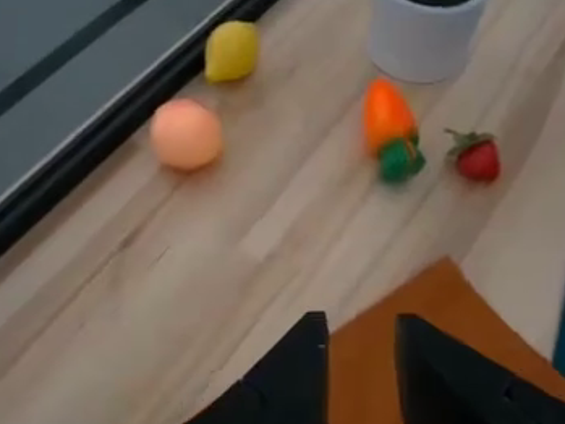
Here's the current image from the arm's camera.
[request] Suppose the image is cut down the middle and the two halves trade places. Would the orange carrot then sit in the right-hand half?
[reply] no
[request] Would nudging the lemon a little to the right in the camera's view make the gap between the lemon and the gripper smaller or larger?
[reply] smaller
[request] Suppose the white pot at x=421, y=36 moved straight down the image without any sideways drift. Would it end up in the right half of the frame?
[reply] yes
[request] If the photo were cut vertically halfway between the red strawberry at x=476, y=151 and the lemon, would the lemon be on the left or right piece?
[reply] left
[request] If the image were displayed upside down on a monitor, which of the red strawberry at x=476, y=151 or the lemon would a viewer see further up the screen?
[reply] the red strawberry
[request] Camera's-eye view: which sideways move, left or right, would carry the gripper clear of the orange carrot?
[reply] left
